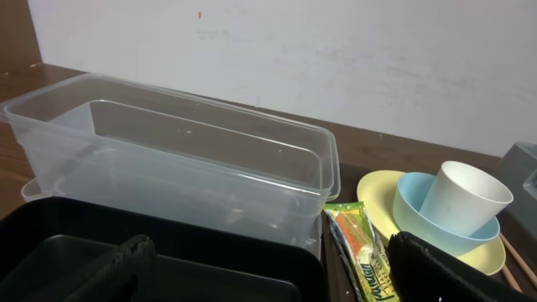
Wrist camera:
Report the depth value at the cup @ <468, 196>.
1) 28.8 cm 2) 13.4 cm
1)
to reach the chopstick @ <523, 267> the gripper should move how much each direction in its frame
1) left 30.9 cm; up 20.0 cm; forward 16.4 cm 2) left 30.9 cm; down 20.0 cm; forward 16.4 cm 3) right 30.9 cm; up 20.0 cm; forward 16.4 cm 4) right 30.9 cm; down 20.0 cm; forward 16.4 cm
4)
Do we move right or left to line up with the cup @ <468, 196>?
1) left 2) right
2)
